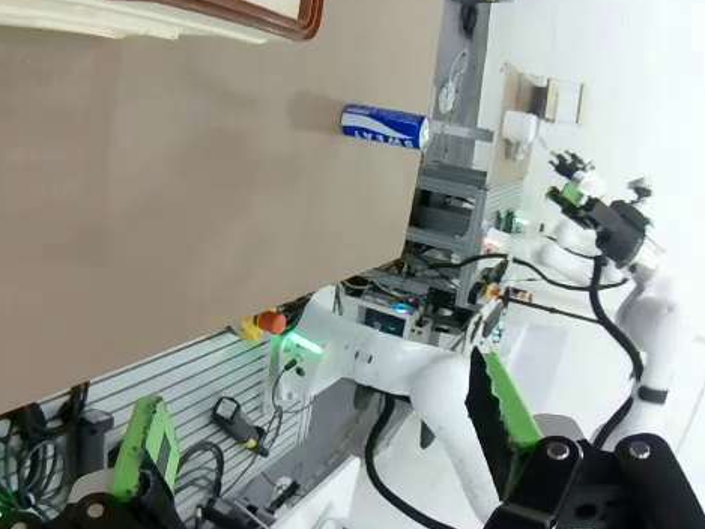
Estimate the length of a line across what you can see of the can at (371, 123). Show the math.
Physical span ≈ 13.3 cm
Endpoints: (341, 118), (428, 134)
Apparent span = √((428 - 341)² + (134 - 118)²) = 88 px
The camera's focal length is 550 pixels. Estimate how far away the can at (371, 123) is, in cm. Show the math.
Distance from the camera = focal length × physical span / apparent span = 550 × 13.3 / 88 = 83.1 cm
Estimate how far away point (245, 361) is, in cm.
101.5
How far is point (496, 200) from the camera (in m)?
2.668
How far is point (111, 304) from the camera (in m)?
0.527
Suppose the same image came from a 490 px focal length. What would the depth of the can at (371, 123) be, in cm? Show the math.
Distance from the camera = focal length × physical span / apparent span = 490 × 13.3 / 88 = 74.1 cm
